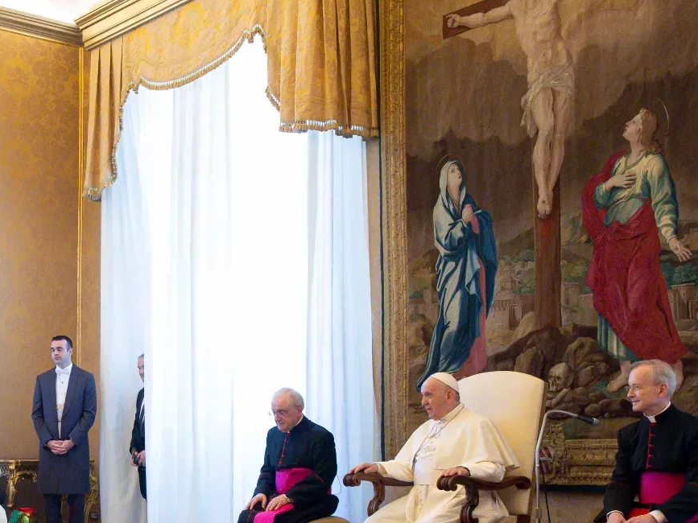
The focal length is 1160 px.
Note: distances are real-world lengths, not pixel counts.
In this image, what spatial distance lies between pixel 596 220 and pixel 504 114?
861mm

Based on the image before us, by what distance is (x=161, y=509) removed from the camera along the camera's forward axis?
26.1ft

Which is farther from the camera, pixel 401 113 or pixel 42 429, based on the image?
pixel 42 429

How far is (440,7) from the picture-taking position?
677cm

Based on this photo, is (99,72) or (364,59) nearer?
(364,59)

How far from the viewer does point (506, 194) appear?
6246 mm

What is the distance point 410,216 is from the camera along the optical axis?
6.77 meters

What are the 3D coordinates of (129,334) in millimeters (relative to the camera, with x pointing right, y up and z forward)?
(-1701, -563, 8900)

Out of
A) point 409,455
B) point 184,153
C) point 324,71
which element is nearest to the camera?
point 409,455

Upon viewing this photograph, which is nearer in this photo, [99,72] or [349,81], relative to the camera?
[349,81]

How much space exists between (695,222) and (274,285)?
9.35 ft

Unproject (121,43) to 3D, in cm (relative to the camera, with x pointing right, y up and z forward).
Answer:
(-174, 167, 886)

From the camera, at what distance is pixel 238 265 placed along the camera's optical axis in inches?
303

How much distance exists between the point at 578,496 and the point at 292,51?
10.2 feet

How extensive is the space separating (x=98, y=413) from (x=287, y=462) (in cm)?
306

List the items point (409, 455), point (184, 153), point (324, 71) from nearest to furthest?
1. point (409, 455)
2. point (324, 71)
3. point (184, 153)

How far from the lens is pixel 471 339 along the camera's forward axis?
20.8ft

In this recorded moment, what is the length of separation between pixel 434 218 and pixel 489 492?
1.78 metres

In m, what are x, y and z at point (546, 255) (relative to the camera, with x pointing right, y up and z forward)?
(1.01, 0.03, 6.03)

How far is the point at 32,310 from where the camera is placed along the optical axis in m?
9.12

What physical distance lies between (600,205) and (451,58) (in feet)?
4.57

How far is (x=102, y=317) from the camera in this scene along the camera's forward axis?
8939mm

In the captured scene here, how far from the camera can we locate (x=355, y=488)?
6860 millimetres
